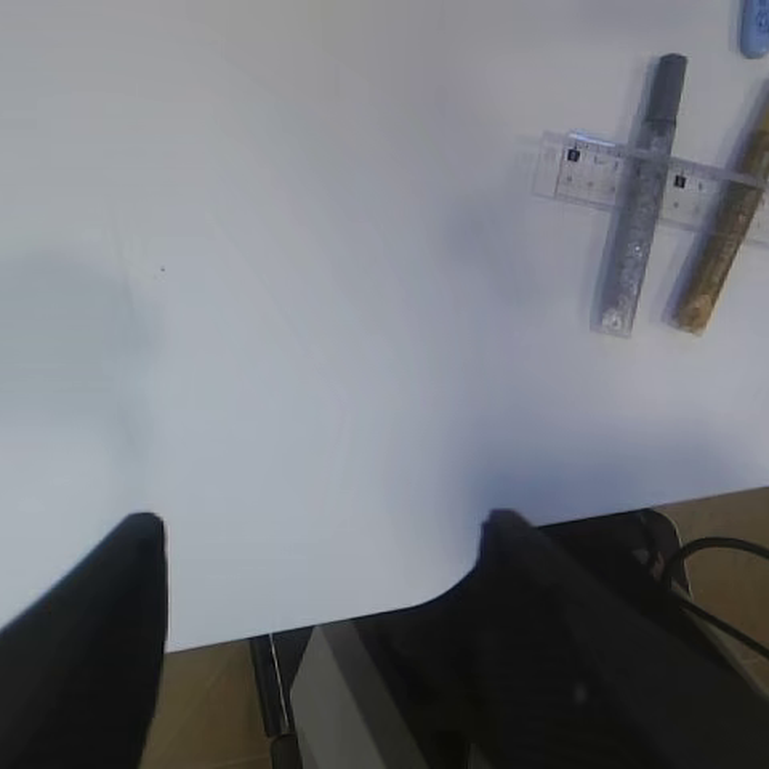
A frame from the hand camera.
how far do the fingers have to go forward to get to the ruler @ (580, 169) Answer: About 264 mm.
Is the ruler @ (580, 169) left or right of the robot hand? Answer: The answer is right.
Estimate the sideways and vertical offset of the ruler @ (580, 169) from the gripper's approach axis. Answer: Move 119 mm right and 24 mm up.
